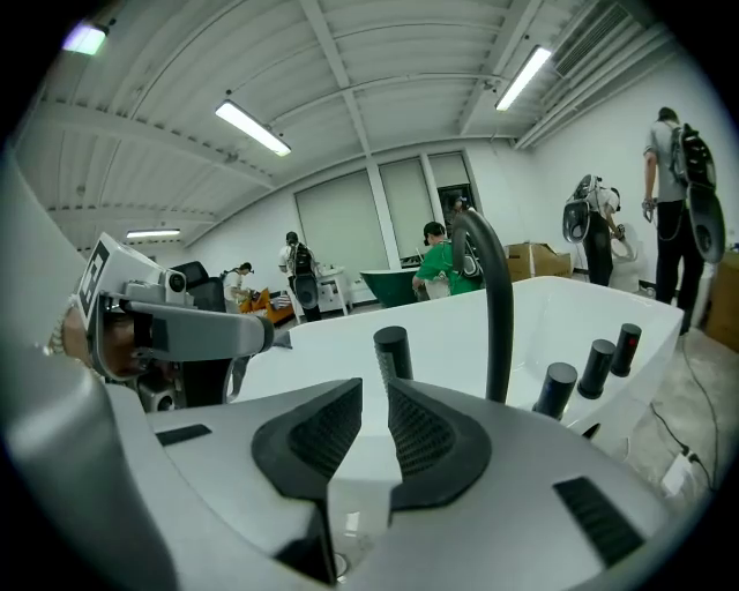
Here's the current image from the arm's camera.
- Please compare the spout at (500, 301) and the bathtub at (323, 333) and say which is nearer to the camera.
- the spout
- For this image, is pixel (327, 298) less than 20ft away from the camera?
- yes
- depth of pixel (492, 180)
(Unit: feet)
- about 8.4ft
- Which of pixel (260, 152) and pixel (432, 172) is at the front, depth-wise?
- pixel (260, 152)
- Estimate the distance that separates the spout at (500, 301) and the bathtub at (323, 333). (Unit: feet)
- about 2.7ft
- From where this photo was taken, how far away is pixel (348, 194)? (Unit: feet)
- about 10.2ft
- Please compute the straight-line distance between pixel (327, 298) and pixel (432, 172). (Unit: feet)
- about 10.1ft
